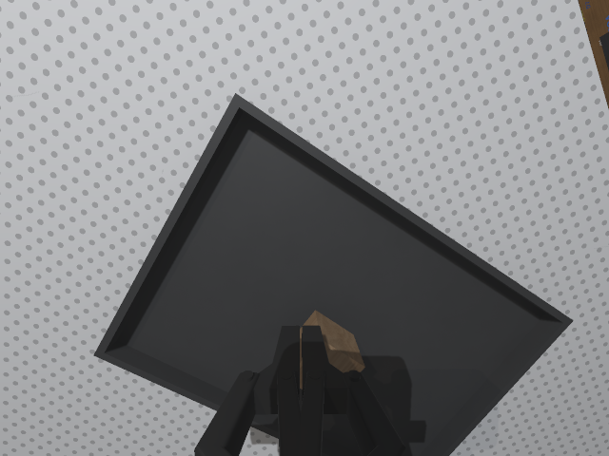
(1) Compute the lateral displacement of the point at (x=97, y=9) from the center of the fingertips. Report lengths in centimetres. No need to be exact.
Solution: Left 12 cm
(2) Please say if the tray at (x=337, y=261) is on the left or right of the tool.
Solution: Right
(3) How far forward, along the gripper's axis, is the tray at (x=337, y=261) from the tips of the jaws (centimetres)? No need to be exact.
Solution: 5 cm
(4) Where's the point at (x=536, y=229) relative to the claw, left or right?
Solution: Right
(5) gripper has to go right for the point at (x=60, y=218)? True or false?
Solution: False
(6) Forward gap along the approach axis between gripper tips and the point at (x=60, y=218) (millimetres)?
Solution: 48 mm
